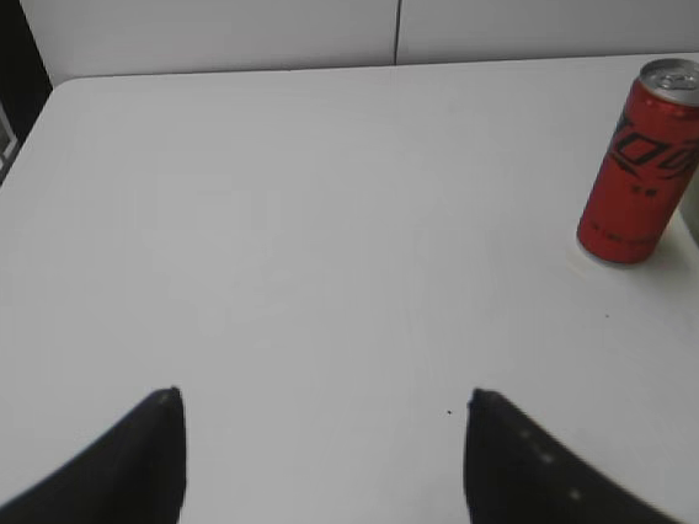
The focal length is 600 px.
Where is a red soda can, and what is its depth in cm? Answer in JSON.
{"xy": [643, 161], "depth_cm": 38.1}
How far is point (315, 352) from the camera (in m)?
0.403
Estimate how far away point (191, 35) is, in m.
0.634
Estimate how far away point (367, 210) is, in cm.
49.4
